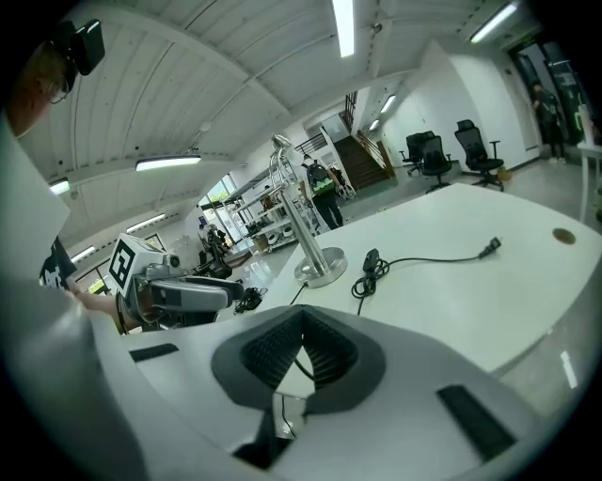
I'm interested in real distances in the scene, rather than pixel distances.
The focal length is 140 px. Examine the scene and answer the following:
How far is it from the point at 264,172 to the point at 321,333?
131.70 inches

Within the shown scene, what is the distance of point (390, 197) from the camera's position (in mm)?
2834

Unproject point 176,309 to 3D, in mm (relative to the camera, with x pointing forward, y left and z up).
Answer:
(116, 137, -81)

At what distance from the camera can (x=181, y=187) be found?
10.288ft

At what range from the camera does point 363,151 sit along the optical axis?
4529 millimetres

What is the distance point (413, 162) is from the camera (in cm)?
287.7

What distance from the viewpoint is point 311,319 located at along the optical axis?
0.088 meters

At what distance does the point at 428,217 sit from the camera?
34.0 centimetres

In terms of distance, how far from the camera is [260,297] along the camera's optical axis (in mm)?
1822

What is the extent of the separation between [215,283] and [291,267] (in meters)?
0.340

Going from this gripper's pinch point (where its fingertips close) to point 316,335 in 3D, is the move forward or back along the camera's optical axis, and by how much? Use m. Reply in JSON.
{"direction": "back", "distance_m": 0.024}

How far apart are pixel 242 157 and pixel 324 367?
4.194 meters

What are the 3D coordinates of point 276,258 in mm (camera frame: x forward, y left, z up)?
(3017, 550, -490)

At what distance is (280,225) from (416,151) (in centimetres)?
391.4

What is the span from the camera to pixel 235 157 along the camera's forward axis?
3.340 m

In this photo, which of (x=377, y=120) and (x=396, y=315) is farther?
(x=377, y=120)

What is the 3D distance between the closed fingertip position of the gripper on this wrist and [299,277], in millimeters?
266

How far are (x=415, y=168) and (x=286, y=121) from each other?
11.070ft

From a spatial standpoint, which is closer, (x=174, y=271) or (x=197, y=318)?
(x=197, y=318)

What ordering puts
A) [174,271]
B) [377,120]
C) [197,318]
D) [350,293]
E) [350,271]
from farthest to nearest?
[377,120], [350,271], [350,293], [174,271], [197,318]

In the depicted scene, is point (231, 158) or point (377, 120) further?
point (377, 120)

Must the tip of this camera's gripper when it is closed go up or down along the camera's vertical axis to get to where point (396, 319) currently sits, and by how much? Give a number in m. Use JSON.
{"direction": "down", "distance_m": 0.072}

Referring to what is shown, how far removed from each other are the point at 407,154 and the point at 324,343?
5.296 meters

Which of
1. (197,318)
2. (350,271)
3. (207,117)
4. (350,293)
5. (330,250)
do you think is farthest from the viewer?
(207,117)

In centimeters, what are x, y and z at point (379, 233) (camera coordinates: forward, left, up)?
(41.7, -24.6, 0.9)

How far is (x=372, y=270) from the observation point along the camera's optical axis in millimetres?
262

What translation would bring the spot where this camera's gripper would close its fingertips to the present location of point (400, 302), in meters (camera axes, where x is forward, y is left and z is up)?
(0.084, -0.167, -0.055)
